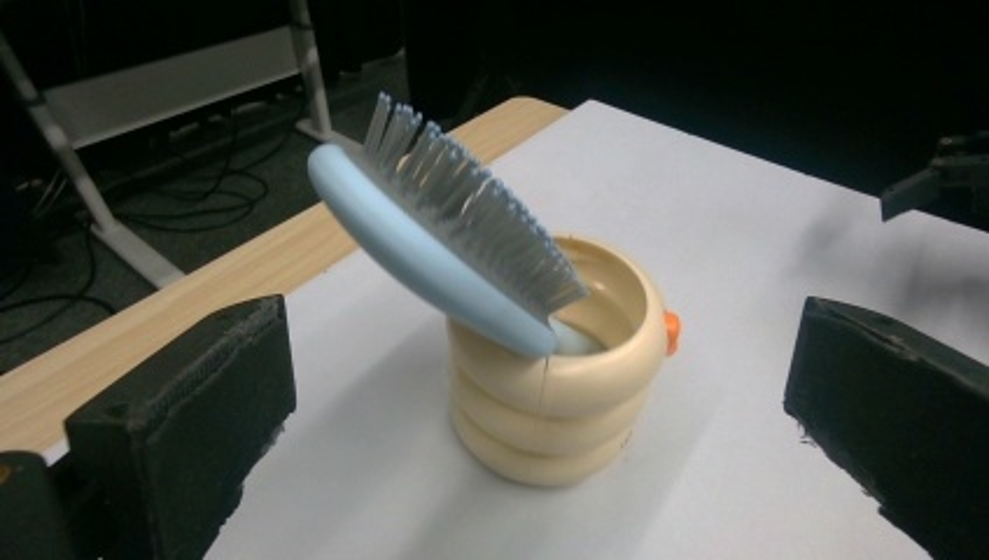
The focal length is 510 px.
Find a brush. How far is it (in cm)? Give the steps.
Position in the image: (435, 215)
Endpoints: (416, 290), (512, 194)
Apparent size = sqrt((512 - 416)^2 + (290 - 194)^2) = 136 px
Physical size: about 3.7 cm
Distance = focal length * physical size / apparent size = 510 * 3.7 / 136 = 13.9 cm
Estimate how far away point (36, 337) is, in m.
1.16
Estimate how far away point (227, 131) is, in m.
1.84
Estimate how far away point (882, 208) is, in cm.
36.7
